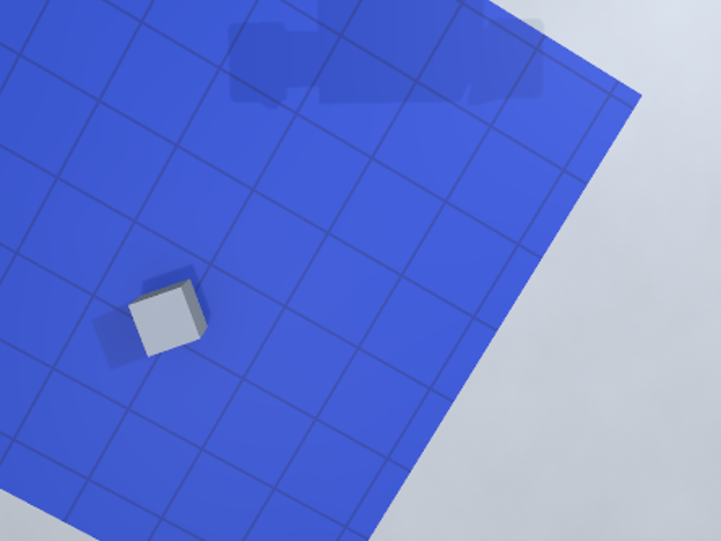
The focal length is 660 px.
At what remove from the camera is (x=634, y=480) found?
460 mm

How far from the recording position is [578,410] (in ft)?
1.476

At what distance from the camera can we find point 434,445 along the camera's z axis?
17.48 inches

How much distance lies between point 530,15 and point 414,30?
2.81 inches

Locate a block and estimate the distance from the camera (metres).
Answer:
(168, 317), 0.383 metres

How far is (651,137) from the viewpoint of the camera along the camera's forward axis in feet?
1.408

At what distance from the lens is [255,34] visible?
39.7cm

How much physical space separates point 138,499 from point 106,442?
4.4 cm

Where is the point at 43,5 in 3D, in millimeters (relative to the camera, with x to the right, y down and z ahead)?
(-191, -159, 383)

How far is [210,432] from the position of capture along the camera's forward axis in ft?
1.406

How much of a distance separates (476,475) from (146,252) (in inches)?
10.19

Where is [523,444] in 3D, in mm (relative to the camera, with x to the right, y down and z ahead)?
(106, 114, 450)

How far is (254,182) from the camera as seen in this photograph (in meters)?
0.409

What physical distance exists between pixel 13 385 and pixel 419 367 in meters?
0.260

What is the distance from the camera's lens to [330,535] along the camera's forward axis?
44.6 cm
